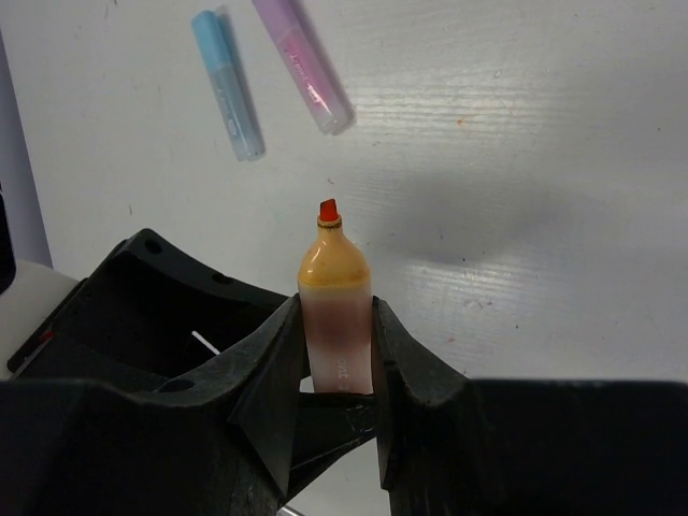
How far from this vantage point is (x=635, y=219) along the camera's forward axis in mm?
228

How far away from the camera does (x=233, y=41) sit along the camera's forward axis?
1.111ft

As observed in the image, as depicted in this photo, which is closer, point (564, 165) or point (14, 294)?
point (14, 294)

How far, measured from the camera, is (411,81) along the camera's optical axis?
0.273m

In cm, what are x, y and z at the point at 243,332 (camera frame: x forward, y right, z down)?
(19.5, -5.0, 3.5)

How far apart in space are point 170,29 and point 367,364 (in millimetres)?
366

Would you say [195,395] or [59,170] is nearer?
[195,395]

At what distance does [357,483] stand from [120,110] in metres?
0.442

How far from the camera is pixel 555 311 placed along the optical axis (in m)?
0.262

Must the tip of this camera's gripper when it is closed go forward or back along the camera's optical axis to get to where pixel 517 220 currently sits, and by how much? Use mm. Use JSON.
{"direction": "forward", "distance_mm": 111}

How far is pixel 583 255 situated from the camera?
0.806 feet

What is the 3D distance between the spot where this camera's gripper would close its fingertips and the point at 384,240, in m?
0.169

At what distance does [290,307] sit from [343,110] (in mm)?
208

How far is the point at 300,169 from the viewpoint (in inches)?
13.25

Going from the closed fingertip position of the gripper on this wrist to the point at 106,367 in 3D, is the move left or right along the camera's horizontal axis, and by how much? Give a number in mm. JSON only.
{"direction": "left", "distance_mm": 75}

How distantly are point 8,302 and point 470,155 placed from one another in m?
0.242

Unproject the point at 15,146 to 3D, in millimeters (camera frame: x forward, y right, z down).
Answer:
(574, -463, -150)

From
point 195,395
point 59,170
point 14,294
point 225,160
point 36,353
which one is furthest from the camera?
point 59,170

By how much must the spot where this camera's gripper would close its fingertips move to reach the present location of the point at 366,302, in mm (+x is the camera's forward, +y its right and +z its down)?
(-9, 10, -3)

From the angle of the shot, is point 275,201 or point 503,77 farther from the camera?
point 275,201

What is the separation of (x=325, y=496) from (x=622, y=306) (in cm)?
33.3

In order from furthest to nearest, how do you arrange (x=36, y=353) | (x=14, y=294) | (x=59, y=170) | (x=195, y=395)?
(x=59, y=170) > (x=14, y=294) > (x=36, y=353) > (x=195, y=395)

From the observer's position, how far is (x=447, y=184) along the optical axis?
277 mm

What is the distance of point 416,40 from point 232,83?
0.154 metres

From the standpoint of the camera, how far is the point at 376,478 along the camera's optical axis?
37.8 cm

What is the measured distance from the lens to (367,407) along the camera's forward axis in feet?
0.500

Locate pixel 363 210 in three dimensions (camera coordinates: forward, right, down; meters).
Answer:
(0.315, 0.008, -0.034)
